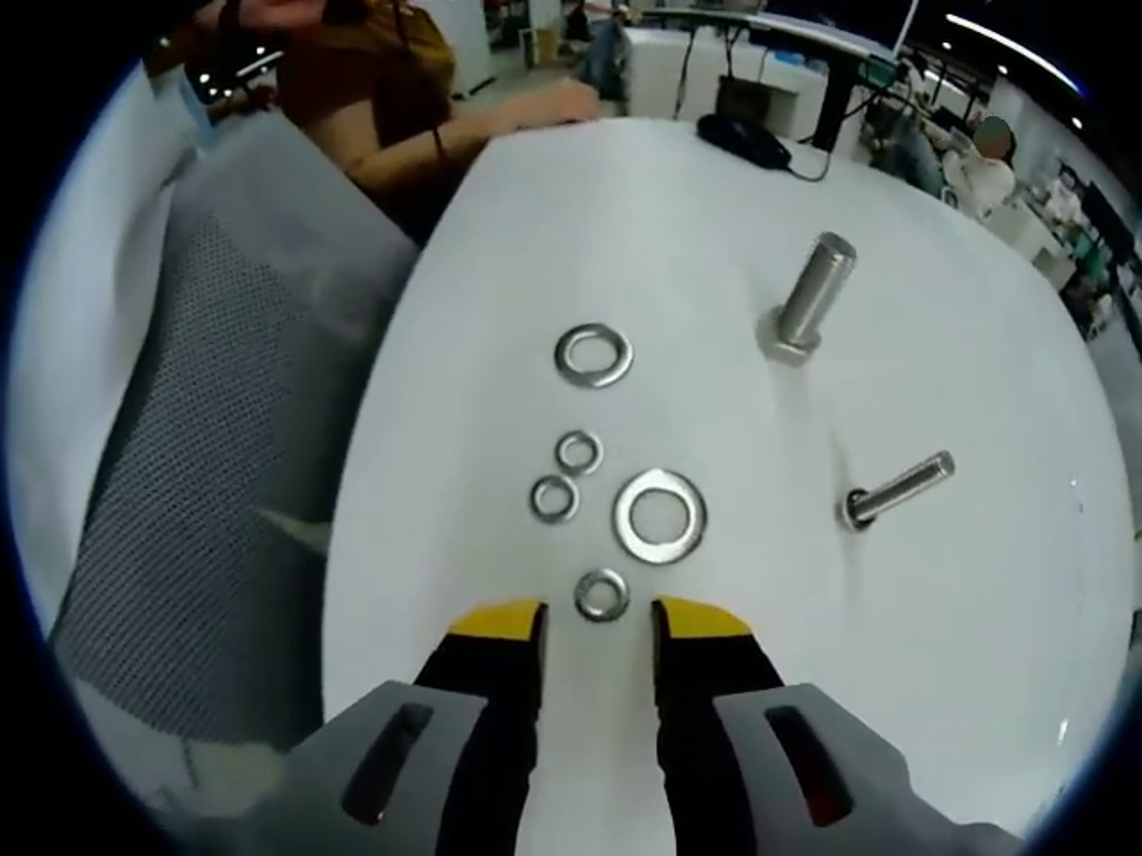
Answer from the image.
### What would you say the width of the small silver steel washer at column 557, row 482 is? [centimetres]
Something like 1.9 centimetres.

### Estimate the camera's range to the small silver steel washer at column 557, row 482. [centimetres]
Approximately 14.7 centimetres.

